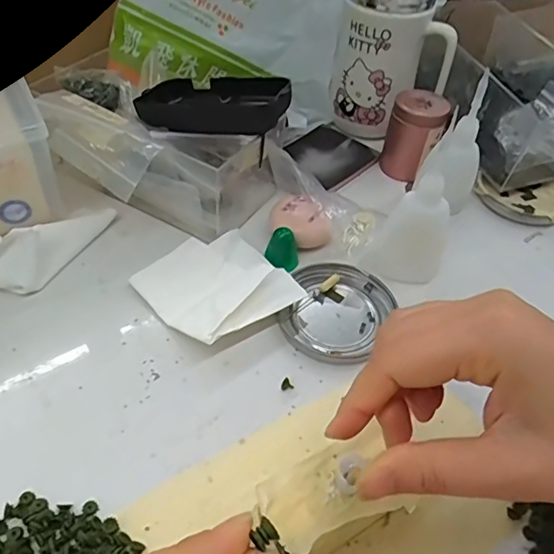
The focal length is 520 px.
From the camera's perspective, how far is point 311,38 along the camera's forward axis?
50.4 cm

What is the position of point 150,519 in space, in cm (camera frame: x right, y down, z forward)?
(-6.1, 11.8, 25.5)

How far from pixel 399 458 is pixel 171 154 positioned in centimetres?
24.8

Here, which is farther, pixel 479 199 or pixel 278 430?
pixel 479 199

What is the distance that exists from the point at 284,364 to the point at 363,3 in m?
0.303

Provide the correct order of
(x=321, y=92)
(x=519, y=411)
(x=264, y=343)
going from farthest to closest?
(x=321, y=92), (x=264, y=343), (x=519, y=411)

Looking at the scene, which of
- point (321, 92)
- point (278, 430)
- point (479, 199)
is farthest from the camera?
point (321, 92)

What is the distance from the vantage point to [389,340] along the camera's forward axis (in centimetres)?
21.4

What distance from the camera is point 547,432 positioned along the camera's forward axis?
18.1 cm

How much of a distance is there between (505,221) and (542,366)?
27.5cm

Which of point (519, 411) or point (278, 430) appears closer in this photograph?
point (519, 411)

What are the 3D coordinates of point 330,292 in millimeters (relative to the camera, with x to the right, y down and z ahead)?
(37, 11, 363)

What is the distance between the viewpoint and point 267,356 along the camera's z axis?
0.324 m

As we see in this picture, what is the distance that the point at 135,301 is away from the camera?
0.345 meters

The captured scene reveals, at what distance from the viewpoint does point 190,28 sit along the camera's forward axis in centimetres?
47.3

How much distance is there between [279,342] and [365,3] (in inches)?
11.37

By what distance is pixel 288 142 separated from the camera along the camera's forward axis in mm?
495

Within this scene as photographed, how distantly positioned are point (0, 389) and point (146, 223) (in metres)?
0.159

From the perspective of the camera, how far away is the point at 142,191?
1.281ft

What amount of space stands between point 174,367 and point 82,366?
0.054 m

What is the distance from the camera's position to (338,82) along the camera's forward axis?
478mm

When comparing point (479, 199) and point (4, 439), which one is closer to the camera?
point (4, 439)

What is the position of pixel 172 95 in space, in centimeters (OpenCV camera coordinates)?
(-8.0, -13.9, 39.9)
